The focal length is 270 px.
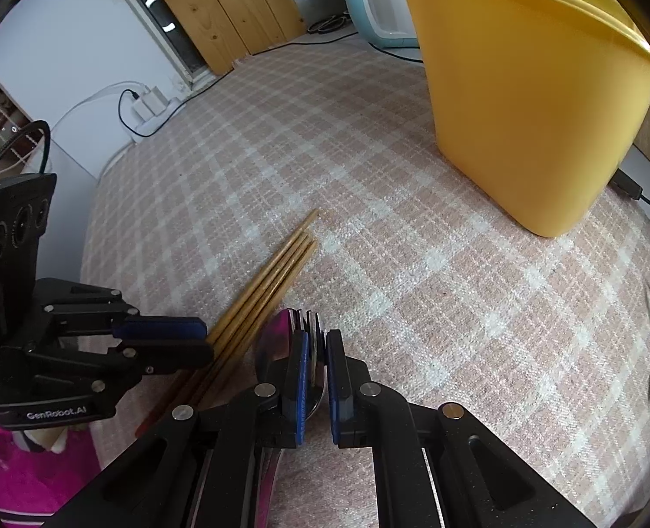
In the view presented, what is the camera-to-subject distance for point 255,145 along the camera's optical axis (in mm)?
240

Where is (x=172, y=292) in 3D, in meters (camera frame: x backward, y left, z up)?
(-0.188, 0.121, -0.023)

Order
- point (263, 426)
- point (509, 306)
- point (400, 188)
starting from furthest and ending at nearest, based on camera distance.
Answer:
1. point (400, 188)
2. point (509, 306)
3. point (263, 426)

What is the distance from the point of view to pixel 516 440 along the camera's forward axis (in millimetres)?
83

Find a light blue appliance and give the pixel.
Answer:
(383,11)

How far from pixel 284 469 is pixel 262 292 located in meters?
0.105

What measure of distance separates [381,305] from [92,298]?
6.87 inches

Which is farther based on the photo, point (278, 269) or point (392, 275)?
point (278, 269)

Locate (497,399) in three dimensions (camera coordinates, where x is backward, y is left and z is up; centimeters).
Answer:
(-9.7, -8.4, -6.5)

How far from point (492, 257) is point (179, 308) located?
0.700ft

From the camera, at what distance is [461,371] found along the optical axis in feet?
0.359

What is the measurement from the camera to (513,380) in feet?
0.320

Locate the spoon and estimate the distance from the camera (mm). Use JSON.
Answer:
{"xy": [278, 340], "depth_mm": 124}

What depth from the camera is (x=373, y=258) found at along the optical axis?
0.494 feet

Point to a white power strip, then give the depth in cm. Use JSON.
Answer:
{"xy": [156, 120], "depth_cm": 39.3}

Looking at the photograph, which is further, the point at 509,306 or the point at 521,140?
the point at 509,306

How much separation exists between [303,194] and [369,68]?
0.695 ft

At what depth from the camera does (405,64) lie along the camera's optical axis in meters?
0.246

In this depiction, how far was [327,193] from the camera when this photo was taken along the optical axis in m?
0.181

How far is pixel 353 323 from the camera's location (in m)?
0.137
